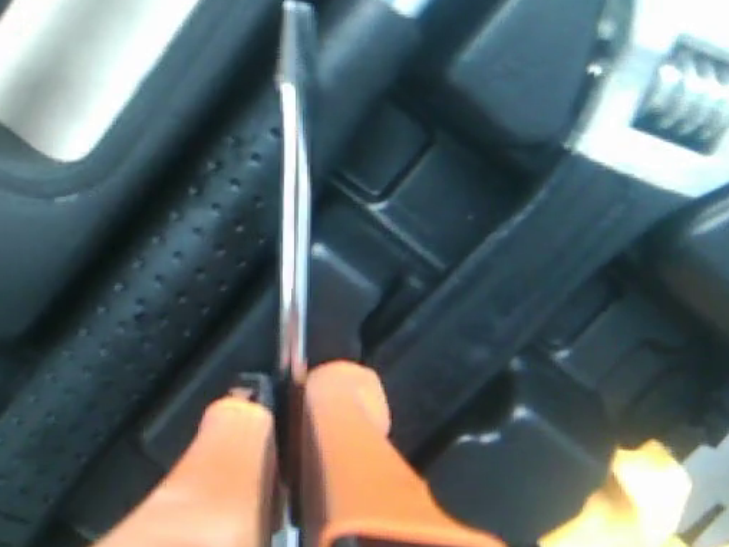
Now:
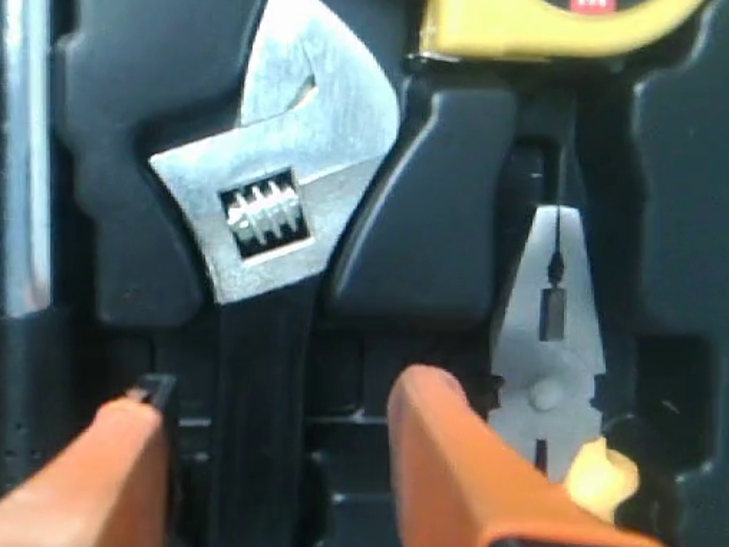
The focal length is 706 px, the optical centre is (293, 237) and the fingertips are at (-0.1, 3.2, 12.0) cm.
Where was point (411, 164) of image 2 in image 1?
out of view
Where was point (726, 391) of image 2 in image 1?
out of view
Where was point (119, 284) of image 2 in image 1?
[499, 50]
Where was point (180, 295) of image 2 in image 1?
[544, 107]
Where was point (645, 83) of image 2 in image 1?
out of view
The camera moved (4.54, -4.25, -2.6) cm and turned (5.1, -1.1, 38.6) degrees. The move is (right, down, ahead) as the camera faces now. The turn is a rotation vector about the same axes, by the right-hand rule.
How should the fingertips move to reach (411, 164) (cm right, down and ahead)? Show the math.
Match in image 1: out of view, so can't triangulate
Estimated depth ≈ 13.7 cm
Right of the camera = (x - centre x) · depth / focal length = (411 - 293) · 13.7 / 706 = 2.3 cm
Down from the camera = (y - centre y) · depth / focal length = (164 - 237) · 13.7 / 706 = -1.4 cm
From the fingertips = (right, down, depth) - fingertips = (2.3, -1.4, 13.7) - (-0.1, 3.2, 12.0) = (2.4, -4.6, 1.7) cm
Between the fingers? no
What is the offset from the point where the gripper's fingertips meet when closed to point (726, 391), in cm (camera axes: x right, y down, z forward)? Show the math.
Match in image 1: out of view, so can't triangulate
Estimated depth ≈ 14.5 cm
Right of the camera = (x - centre x) · depth / focal length = (726 - 293) · 14.5 / 706 = 8.9 cm
Down from the camera = (y - centre y) · depth / focal length = (391 - 237) · 14.5 / 706 = 3.2 cm
From the fingertips = (right, down, depth) - fingertips = (8.9, 3.2, 14.5) - (-0.1, 3.2, 12.0) = (9.0, 0.0, 2.5) cm
Between the fingers? no
